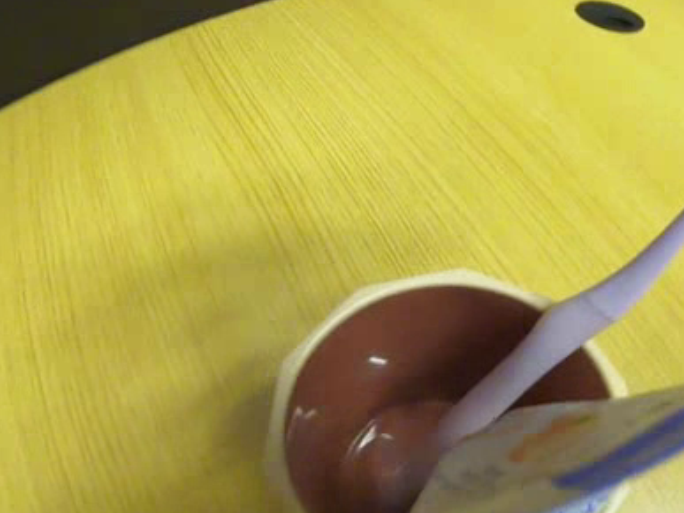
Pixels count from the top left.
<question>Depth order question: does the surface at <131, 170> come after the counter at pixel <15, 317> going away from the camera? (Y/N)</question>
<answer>Y.</answer>
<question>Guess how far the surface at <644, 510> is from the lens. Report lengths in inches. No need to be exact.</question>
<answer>7 in.</answer>
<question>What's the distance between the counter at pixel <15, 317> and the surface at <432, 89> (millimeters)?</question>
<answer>246 mm.</answer>
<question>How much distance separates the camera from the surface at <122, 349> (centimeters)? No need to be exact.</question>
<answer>22 cm.</answer>
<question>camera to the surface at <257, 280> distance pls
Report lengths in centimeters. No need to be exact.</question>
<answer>23 cm.</answer>
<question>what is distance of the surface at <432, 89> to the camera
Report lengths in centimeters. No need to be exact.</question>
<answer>29 cm.</answer>
